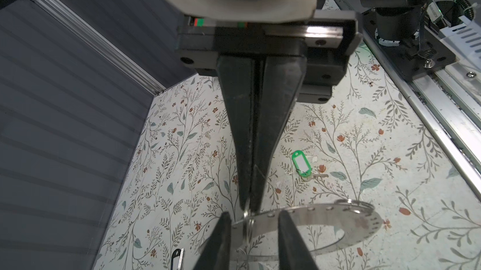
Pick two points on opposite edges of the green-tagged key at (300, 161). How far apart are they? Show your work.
True size: about 4.5 cm
Opposite edges: (295, 151), (307, 176)
Size in pixels = sqrt((307 - 295)^2 + (176 - 151)^2) = 28 px
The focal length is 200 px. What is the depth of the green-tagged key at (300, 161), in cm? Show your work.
Distance = focal length * true size / size in pixels = 200 * 4.5 / 28 = 32.1 cm
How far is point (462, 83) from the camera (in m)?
0.273
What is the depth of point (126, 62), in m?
0.726
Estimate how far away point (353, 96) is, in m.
0.349
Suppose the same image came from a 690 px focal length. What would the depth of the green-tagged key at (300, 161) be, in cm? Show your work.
Distance = focal length * true size / size in pixels = 690 * 4.5 / 28 = 110.9 cm
